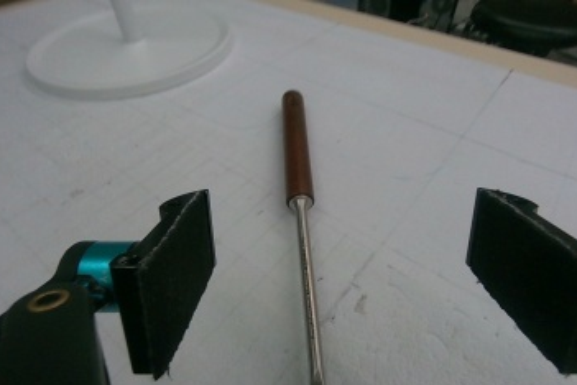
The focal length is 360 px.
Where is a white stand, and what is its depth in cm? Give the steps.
Position in the image: (94, 61)
Opposite edges: (27, 56), (232, 39)
Size in pixels = sqrt((232 - 27)^2 + (56 - 39)^2) = 206 px
Physical size: about 20.7 cm
Distance from the camera = focal length * physical size / size in pixels = 360 * 20.7 / 206 = 36.2 cm
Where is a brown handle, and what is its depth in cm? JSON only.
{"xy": [298, 168], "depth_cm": 22.7}
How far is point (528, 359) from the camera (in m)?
0.162
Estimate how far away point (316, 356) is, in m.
0.162
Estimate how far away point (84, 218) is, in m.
0.224
